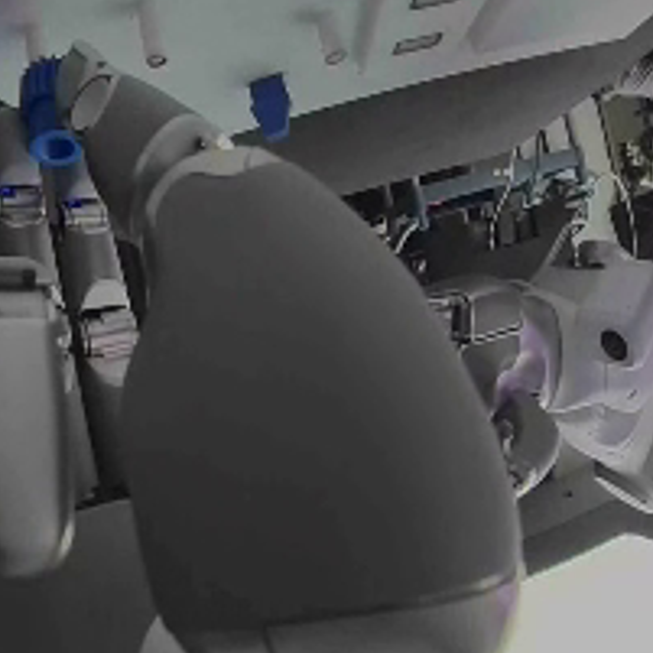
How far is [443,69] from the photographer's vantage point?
0.790 ft

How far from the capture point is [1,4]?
85 millimetres

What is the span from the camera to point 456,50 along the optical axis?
0.217 m

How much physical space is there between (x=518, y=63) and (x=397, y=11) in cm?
17.8

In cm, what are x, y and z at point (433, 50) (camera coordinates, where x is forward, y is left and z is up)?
(20.4, -6.0, 10.6)

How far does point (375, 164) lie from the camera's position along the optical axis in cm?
47.0

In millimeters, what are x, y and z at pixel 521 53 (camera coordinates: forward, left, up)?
(251, -131, 127)

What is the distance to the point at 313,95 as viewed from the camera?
229mm

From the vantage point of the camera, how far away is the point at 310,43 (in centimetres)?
17.4

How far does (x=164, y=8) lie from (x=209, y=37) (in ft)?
0.091

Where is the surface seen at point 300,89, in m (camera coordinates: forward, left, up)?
(0.215, 0.010, 0.097)

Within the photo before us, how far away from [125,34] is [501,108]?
0.366 metres

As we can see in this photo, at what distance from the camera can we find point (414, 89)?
28.2cm

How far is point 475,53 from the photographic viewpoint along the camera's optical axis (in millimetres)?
227

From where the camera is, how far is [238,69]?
0.177 meters
